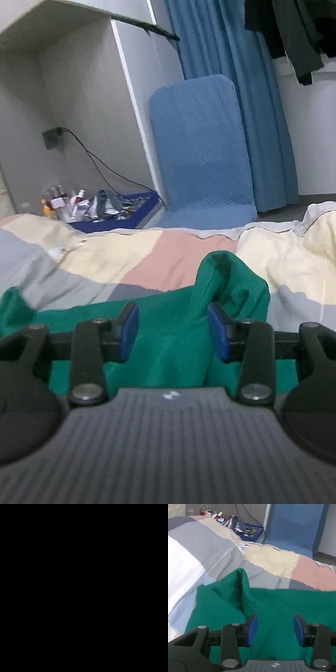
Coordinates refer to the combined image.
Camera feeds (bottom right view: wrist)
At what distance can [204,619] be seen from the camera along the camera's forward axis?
0.244 meters

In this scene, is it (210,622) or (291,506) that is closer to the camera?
(210,622)

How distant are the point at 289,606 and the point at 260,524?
0.964 m

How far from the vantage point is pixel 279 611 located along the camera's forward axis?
12.54 inches

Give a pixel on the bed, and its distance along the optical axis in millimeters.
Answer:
(174, 568), 351 millimeters

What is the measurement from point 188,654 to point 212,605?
0.678ft

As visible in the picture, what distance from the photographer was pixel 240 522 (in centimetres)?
106.5

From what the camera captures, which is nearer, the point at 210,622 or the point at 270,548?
the point at 210,622

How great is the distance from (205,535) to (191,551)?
99 millimetres

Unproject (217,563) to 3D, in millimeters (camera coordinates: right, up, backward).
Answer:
(-97, 68, -422)

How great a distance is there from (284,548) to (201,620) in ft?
3.128

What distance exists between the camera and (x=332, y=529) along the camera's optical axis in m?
1.782

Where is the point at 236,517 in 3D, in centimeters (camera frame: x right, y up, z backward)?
(-13.1, 51.9, -105.5)

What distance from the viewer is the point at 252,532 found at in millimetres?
1037

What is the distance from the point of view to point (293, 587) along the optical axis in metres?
0.439

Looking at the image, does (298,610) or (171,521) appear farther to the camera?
(171,521)

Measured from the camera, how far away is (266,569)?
488 millimetres

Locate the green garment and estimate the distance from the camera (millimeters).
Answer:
[276,609], 324 millimeters

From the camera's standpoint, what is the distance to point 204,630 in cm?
9.7
